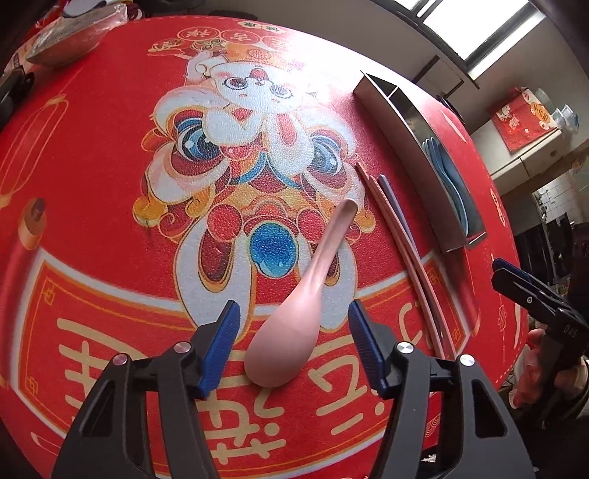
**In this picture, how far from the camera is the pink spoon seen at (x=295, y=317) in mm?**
126 millimeters

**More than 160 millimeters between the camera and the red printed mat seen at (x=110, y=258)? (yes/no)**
no

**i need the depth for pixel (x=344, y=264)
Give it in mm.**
170 millimeters

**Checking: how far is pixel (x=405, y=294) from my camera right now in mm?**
184 millimeters

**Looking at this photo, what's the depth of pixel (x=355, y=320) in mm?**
99 millimeters

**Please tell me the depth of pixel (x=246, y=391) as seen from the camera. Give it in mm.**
115 millimeters

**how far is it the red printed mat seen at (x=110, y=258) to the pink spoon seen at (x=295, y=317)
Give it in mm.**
122 millimeters

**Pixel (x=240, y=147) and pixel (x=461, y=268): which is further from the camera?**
pixel (x=461, y=268)

